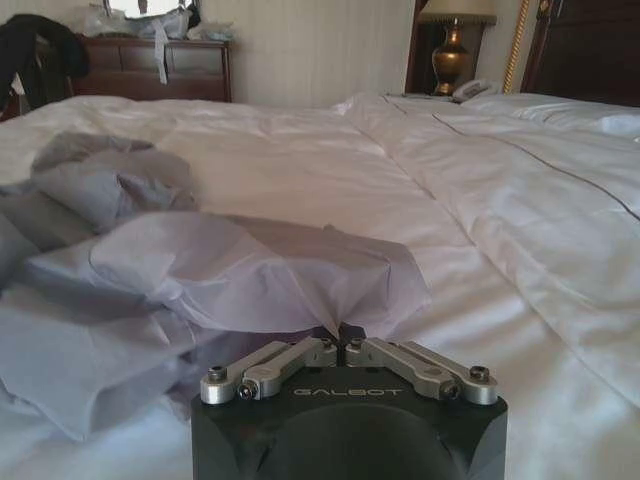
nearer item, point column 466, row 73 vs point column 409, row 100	Point column 409, row 100
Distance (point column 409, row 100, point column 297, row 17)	2.29 metres
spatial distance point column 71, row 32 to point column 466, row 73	2.68 metres
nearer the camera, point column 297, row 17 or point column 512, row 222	Point column 512, row 222
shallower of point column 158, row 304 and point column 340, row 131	Point column 158, row 304
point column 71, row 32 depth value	2.67 metres
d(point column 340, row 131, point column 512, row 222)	0.81 metres
